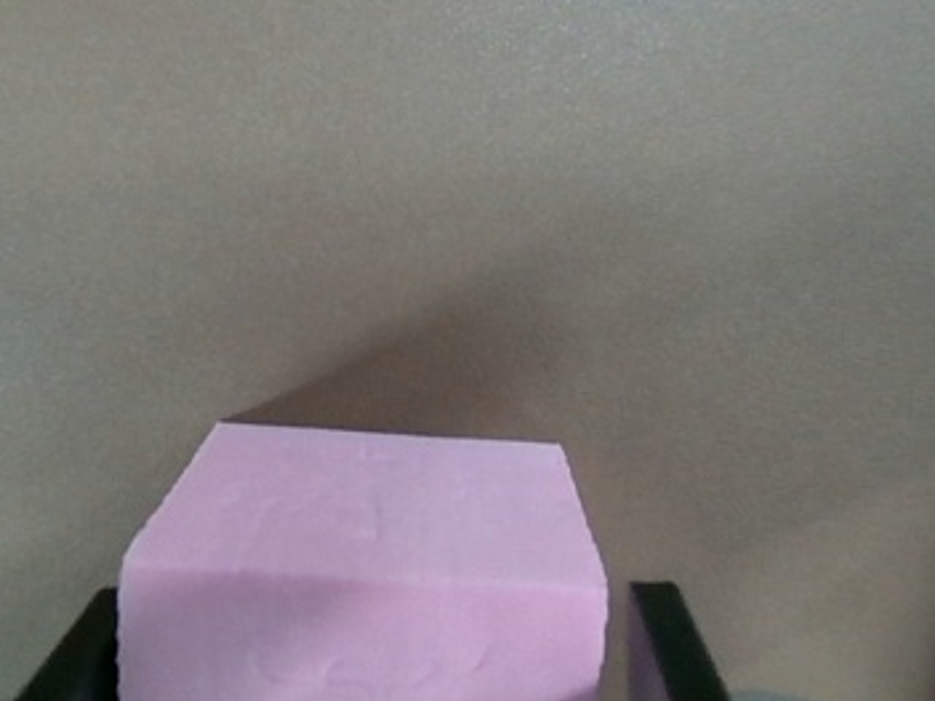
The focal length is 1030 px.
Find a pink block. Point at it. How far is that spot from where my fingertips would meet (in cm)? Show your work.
Where the fingertips would meet: at (388, 619), depth ~ 16.4 cm
Pink block: at (363, 614), depth ~ 12.9 cm
Ahead = object depth - fingertip depth = 12.9 - 16.4 = -3.5 cm
Right of the fingertips ~ -0.1 cm
Down from the fingertips ~ -1.3 cm
Distance = sqrt(ahead**2 + right**2 + down**2) = sqrt((-3.5)**2 + (-0.1)**2 + (-1.3)**2) = 3.7 cm
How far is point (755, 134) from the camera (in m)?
0.179
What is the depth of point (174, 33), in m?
0.176
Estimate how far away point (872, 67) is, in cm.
17.8
